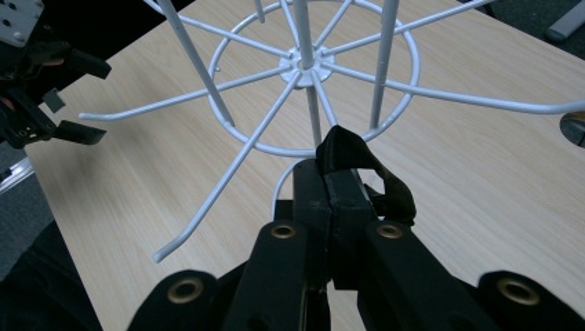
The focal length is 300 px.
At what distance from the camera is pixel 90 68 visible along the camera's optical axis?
0.345 m

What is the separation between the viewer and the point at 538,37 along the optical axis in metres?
1.082

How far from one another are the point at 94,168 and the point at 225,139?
7.10 inches

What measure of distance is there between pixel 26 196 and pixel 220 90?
1.423 meters

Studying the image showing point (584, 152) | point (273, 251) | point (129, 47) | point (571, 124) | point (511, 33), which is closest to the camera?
point (273, 251)

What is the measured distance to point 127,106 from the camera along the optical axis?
16.94 inches

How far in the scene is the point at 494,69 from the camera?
35.9cm

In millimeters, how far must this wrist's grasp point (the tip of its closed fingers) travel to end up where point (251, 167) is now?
250

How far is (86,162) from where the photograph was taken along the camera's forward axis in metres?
0.398

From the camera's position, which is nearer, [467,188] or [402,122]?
[467,188]

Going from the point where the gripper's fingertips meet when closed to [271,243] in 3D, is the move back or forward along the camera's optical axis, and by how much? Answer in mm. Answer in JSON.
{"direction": "back", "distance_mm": 45}

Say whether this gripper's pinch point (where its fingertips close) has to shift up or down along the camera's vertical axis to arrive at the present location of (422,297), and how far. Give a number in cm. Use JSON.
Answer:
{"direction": "down", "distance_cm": 1.6}

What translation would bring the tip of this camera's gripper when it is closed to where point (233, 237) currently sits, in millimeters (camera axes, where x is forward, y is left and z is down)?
(211, 71, 72)

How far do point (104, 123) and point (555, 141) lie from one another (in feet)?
1.822

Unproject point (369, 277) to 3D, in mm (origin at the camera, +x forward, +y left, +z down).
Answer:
(73, -19, 27)

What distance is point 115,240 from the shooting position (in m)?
0.343

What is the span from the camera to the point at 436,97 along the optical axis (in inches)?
4.80

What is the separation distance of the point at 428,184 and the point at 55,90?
573mm

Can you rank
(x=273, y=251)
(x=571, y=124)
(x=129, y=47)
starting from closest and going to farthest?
(x=273, y=251) < (x=571, y=124) < (x=129, y=47)

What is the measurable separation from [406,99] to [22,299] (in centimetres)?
44.7

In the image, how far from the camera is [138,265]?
0.325 meters

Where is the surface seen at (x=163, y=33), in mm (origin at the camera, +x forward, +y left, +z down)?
(487, 210, -215)

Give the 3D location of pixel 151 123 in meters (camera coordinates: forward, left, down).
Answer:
(0.410, 0.193, -0.057)

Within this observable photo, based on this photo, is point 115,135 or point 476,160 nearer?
point 476,160

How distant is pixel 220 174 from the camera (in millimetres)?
359

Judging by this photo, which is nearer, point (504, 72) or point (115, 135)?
point (504, 72)

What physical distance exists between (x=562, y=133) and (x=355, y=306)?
11.19 inches
